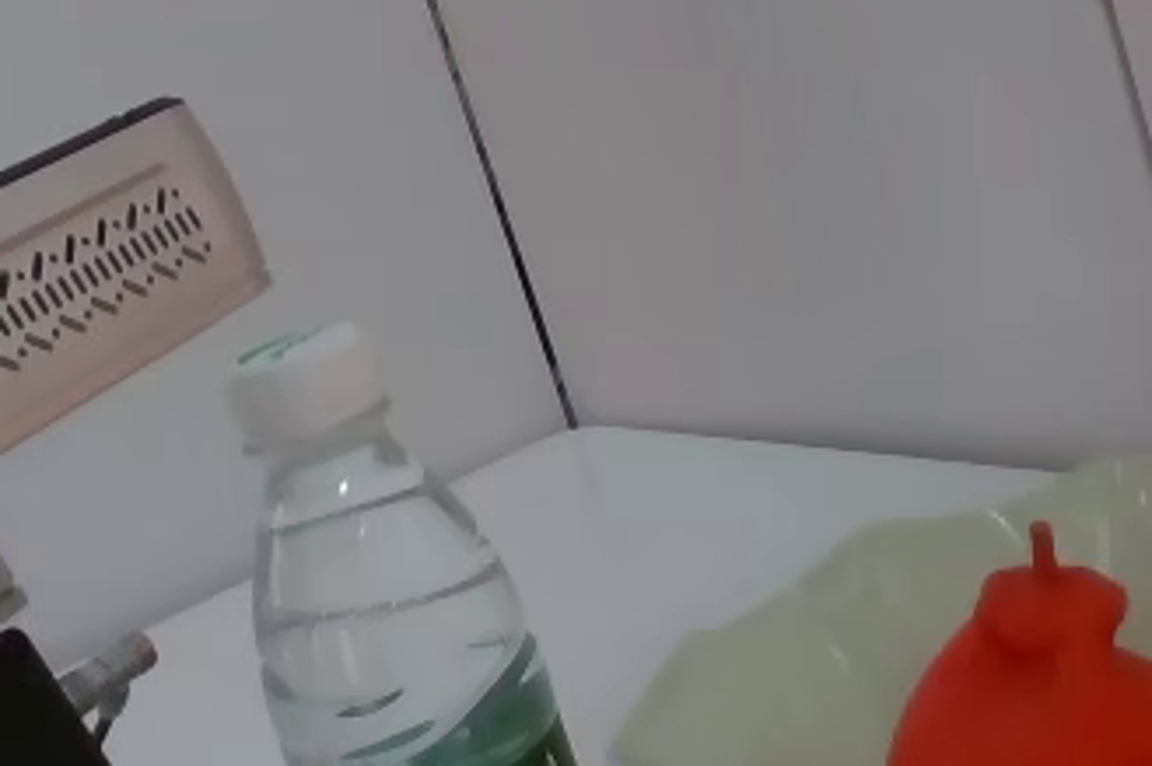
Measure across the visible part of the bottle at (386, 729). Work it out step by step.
Physical size: about 5.9 cm
Edges: (288, 763), (547, 676)
Apparent size = sqrt((547 - 288)^2 + (763 - 676)^2) = 273 px
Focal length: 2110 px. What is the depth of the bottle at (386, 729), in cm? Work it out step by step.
Depth = focal length * physical size / apparent size = 2110 * 5.9 / 273 = 45.6 cm
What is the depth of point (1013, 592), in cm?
47.8
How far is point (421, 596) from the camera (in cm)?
45.0
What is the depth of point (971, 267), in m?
0.777
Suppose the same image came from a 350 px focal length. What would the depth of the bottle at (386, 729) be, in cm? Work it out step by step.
Depth = focal length * physical size / apparent size = 350 * 5.9 / 273 = 7.6 cm
